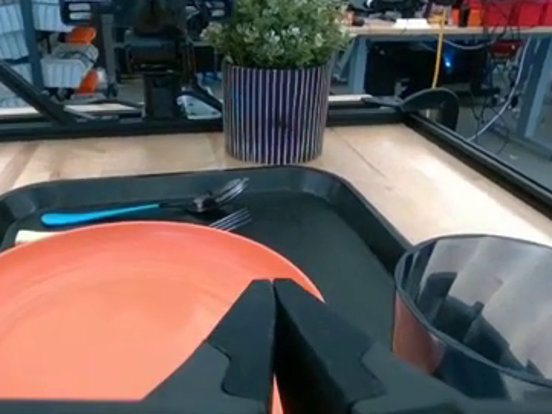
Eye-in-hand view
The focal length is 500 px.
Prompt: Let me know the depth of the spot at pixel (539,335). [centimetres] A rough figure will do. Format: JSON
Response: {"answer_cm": 21}

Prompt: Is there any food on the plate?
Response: No, it's empty

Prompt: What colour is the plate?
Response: Orange

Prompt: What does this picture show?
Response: A gripper is over a plate on a dark tray with cutlery, next to a clear container, with a potted plant behind and a cluttered workshop in the background.

